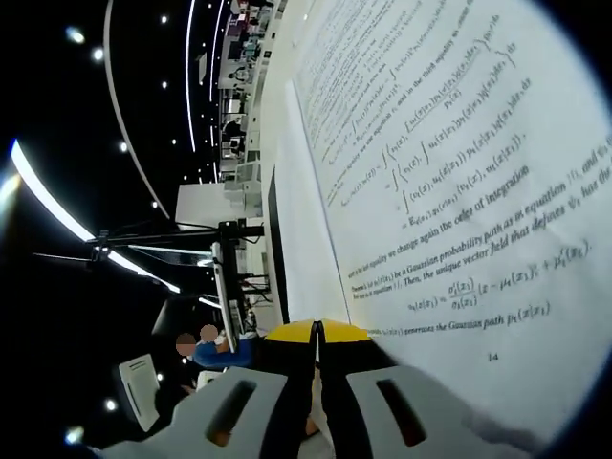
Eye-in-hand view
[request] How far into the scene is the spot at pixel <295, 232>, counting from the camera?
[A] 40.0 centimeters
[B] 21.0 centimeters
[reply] B
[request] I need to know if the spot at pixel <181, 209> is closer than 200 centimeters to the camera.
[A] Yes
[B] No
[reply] B
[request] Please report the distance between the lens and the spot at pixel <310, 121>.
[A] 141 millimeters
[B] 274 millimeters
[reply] A
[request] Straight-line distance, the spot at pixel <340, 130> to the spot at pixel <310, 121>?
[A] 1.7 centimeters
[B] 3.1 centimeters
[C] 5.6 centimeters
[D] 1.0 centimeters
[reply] C
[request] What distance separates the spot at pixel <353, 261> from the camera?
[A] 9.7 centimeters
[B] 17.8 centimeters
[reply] A
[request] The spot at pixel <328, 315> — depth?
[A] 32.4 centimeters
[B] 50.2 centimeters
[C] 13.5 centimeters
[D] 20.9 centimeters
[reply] C
